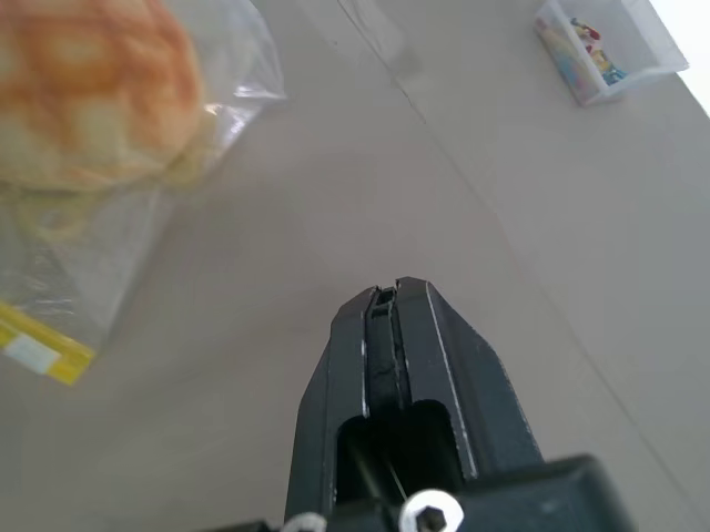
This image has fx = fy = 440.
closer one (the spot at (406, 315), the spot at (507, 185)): The spot at (406, 315).
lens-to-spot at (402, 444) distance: 6 centimetres.
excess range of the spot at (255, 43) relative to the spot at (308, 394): 14 centimetres.
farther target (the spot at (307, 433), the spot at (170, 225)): The spot at (170, 225).
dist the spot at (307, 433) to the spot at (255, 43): 20 centimetres.
